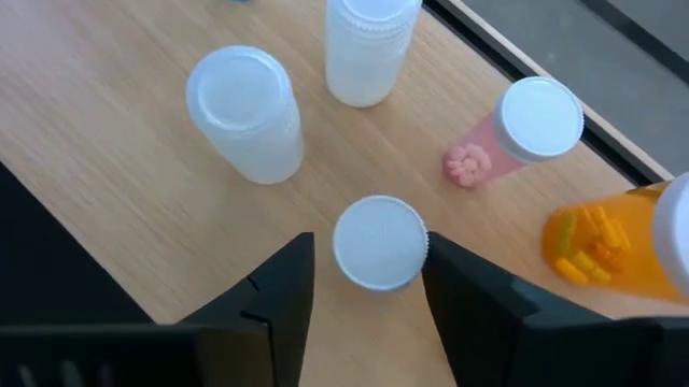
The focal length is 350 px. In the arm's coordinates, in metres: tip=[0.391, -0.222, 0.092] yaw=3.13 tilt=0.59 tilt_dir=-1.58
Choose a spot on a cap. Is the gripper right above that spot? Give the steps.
Cap: at (379, 237)
Spot straight below the gripper: (376, 253)
Offset right in the image ≈ -0.001 m
Offset up in the image ≈ 0.004 m
Image right, in the arm's axes = (cos(yaw), sin(yaw)) = (cos(3.13), sin(3.13)) = (-1.000, 0.012)
Image up, in the arm's axes = (-sin(yaw), cos(yaw)) = (-0.012, -1.000)
Move = offset right × image right + offset up × image up = -0.001 × (-1.000, 0.012) + 0.004 × (-0.012, -1.000) = (0.001, -0.004) m
New position = tip + move = (0.391, -0.222) + (0.001, -0.004) = (0.392, -0.226) m
Distance to move = √(0.001² + (-0.004)²) = 0.004 m
Lined up (within 0.02 m)? 0.004 < 0.02, so yes
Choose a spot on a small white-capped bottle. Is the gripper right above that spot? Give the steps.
Small white-capped bottle: at (242, 108)
Spot straight below the gripper: (376, 253)
Offset right in the image ≈ -0.043 m
Offset up in the image ≈ 0.047 m
Image right, in the arm's axes = (cos(yaw), sin(yaw)) = (cos(3.13), sin(3.13)) = (-1.000, 0.012)
Image up, in the arm's axes = (-sin(yaw), cos(yaw)) = (-0.012, -1.000)
Move = offset right × image right + offset up × image up = -0.043 × (-1.000, 0.012) + 0.047 × (-0.012, -1.000) = (0.042, -0.048) m
New position = tip + move = (0.391, -0.222) + (0.042, -0.048) = (0.433, -0.270) m
Distance to move = √(0.042² + (-0.048)²) = 0.064 m
Lined up (within 0.02 m)? 0.064 ≥ 0.02, so no
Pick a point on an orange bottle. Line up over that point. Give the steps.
Orange bottle: at (616, 237)
Spot straight below the gripper: (376, 253)
Offset right in the image ≈ 0.093 m
Offset up in the image ≈ 0.007 m
Image right, in the arm's axes = (cos(yaw), sin(yaw)) = (cos(3.13), sin(3.13)) = (-1.000, 0.012)
Image up, in the arm's axes = (-sin(yaw), cos(yaw)) = (-0.012, -1.000)
Move = offset right × image right + offset up × image up = 0.093 × (-1.000, 0.012) + 0.007 × (-0.012, -1.000) = (-0.093, -0.006) m
New position = tip + move = (0.391, -0.222) + (-0.093, -0.006) = (0.298, -0.228) m
Distance to move = √((-0.093)² + (-0.006)²) = 0.093 m
Already lined up (within 0.02 m)? 0.093 ≥ 0.02, so no
